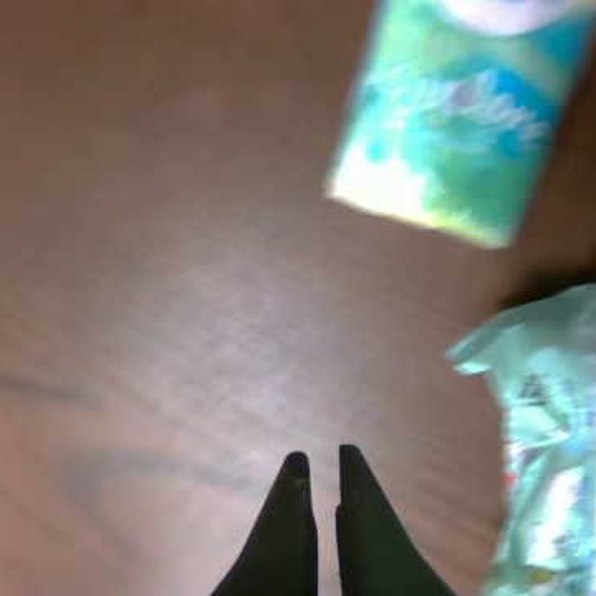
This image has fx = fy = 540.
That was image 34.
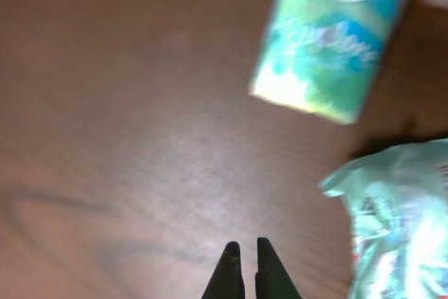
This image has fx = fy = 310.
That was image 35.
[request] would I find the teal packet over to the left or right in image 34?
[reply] Right
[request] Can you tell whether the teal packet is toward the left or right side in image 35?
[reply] Right
